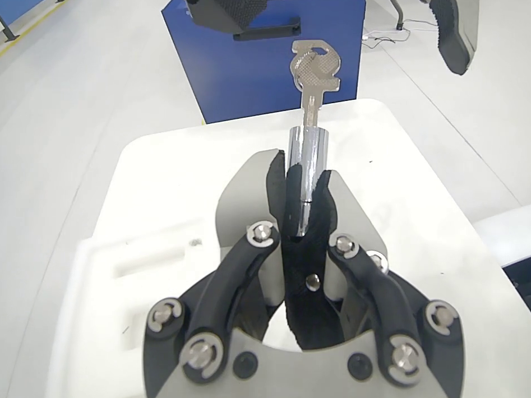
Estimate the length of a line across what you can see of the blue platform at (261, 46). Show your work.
Physical span: about 40.8 cm
Edge pixels: (183, 67), (362, 20)
Span in pixels = sqrt((362 - 183)^2 + (67 - 20)^2) = 185 px
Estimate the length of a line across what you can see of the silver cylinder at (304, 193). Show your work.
Physical span: about 4.9 cm
Edge pixels: (302, 235), (309, 126)
Span in pixels = sqrt((309 - 302)^2 + (235 - 126)^2) = 109 px
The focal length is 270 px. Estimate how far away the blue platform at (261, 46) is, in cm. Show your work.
Depth = focal length * physical span / span in pixels = 270 * 40.8 / 185 = 59.5 cm
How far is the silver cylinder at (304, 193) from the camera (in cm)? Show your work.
Depth = focal length * physical span / span in pixels = 270 * 4.9 / 109 = 12.1 cm
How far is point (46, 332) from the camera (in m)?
0.881
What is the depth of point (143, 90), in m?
1.876
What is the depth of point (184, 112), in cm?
169.2
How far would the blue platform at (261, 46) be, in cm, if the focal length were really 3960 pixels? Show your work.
Depth = focal length * physical span / span in pixels = 3960 * 40.8 / 185 = 873.3 cm
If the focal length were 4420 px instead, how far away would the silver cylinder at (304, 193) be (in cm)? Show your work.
Depth = focal length * physical span / span in pixels = 4420 * 4.9 / 109 = 198.7 cm
